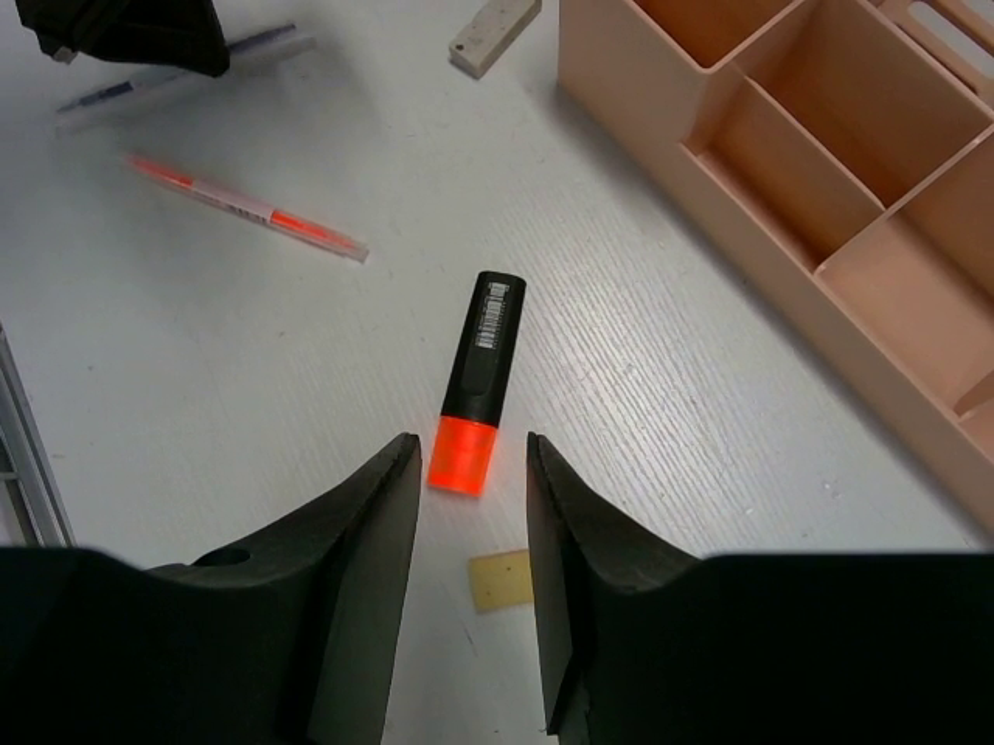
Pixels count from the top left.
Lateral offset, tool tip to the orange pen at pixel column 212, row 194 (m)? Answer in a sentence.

Laterally, the orange pen at pixel column 212, row 194 lies away from the gripper tips by 0.144 metres left.

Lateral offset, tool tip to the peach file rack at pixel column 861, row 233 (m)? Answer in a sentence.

Laterally, the peach file rack at pixel column 861, row 233 lies away from the gripper tips by 0.150 metres right.

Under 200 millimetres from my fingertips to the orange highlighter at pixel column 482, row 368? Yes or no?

Yes

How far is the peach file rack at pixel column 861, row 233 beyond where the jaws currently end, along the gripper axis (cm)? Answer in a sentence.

Along where the gripper points, the separation between its tips and the peach file rack at pixel column 861, row 233 is 11.7 centimetres.

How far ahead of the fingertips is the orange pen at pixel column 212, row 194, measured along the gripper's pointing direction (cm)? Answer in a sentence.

Measured along the approach axis, the fingertips are short of the orange pen at pixel column 212, row 194 by 19.3 centimetres.

